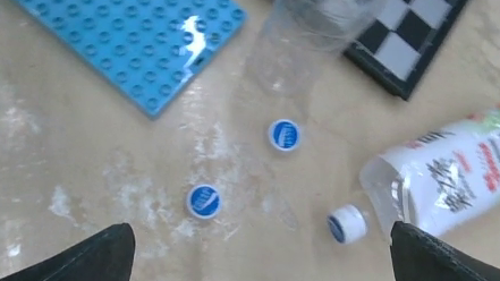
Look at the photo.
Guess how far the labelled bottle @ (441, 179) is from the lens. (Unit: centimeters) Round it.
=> I'd estimate 36 centimeters.
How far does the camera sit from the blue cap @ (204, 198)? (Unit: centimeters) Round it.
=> I'd estimate 36 centimeters.
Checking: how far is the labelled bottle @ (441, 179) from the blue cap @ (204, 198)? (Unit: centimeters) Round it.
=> 19 centimeters or so.
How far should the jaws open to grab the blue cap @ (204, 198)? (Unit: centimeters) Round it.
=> My estimate is 3 centimeters.
